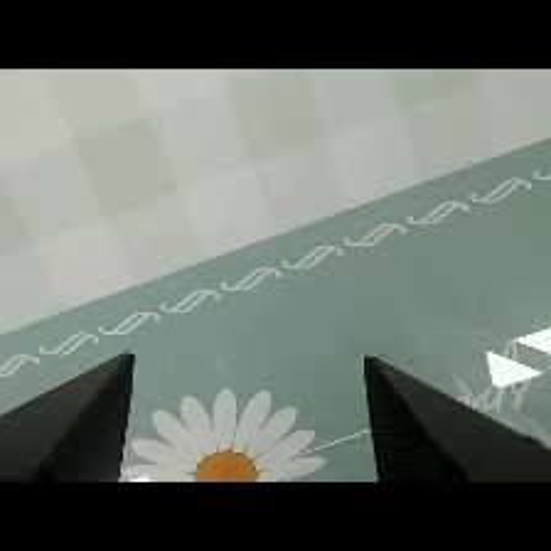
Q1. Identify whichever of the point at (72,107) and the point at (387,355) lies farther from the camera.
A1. point at (387,355)

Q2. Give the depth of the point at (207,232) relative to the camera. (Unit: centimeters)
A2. 30.2

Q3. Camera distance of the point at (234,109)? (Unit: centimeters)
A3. 28.4

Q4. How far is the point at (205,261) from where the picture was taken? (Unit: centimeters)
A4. 30.7

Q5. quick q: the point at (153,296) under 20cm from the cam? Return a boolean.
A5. False

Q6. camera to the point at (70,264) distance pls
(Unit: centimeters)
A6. 30.2

